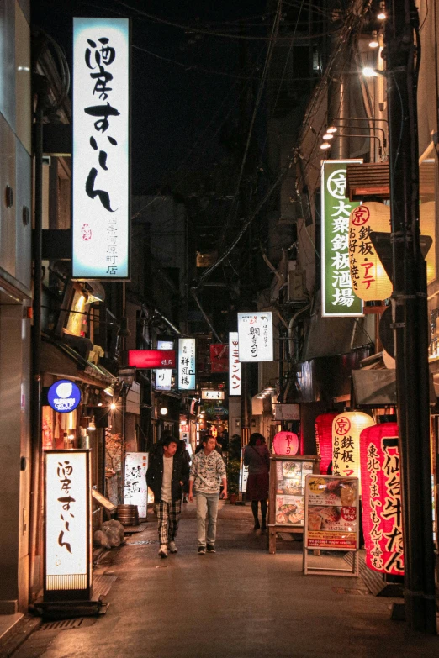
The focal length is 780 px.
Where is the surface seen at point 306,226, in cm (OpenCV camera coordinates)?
(291, -343, 2616)

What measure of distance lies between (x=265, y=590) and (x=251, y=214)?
19.0 meters

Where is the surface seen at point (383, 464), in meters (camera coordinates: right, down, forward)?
(2.07, 1.70, 9.84)

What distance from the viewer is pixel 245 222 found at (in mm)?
29062

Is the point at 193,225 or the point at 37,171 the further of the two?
the point at 193,225

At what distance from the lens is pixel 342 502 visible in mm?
12477

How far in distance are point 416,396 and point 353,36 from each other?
32.5 ft

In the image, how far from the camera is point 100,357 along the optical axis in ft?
72.6

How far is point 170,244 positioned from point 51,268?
4024cm

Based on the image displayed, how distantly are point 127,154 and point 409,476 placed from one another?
7.18 metres

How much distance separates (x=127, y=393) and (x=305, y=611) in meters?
18.1

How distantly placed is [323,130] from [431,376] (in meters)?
13.1

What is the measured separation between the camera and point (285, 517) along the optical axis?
48.1ft

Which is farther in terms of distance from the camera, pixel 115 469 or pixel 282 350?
pixel 282 350

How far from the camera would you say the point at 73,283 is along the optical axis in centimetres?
1592

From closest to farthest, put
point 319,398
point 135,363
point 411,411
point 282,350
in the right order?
point 411,411
point 319,398
point 135,363
point 282,350

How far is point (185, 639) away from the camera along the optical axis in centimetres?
812

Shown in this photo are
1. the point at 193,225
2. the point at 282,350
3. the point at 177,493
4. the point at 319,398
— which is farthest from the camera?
the point at 193,225

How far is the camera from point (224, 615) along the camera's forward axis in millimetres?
9172

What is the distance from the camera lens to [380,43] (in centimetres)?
1552

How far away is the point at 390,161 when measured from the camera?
8.96m

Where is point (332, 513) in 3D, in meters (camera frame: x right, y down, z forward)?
(1.80, 2.93, 12.45)

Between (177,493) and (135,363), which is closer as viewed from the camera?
(177,493)
